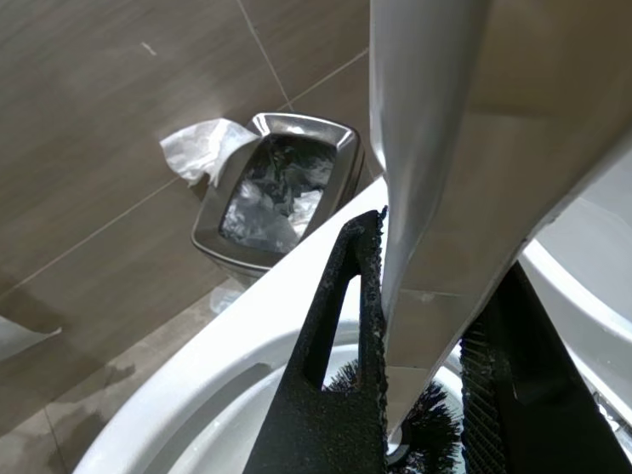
**Question:** Estimate how far from the lens pixel (272,305) is. Answer in m.
**Answer:** Pixel (272,305) sits about 0.485 meters away.

**Question:** From the camera, how far is pixel (311,122)? Answer in m.
**Answer:** Somewhere near 0.722 meters.

**Question:** What depth does the camera see pixel (166,24) at? Answer in m.
**Answer:** I'd say 0.629 meters.

**Question:** So how far away from us is pixel (536,461) in this picture? Answer in m.
**Answer:** About 0.068 meters.

**Question:** Answer this for the image: pixel (106,431) closer to the camera than pixel (68,417)? Yes or no?
**Answer:** Yes

**Question:** I want to know how far pixel (75,363) is from the camera. Answer in m.
**Answer:** Roughly 0.948 meters from the viewpoint.

**Question:** How distant is pixel (68,417) from pixel (166,24)? Answer in m.
**Answer:** Close to 0.684 meters.

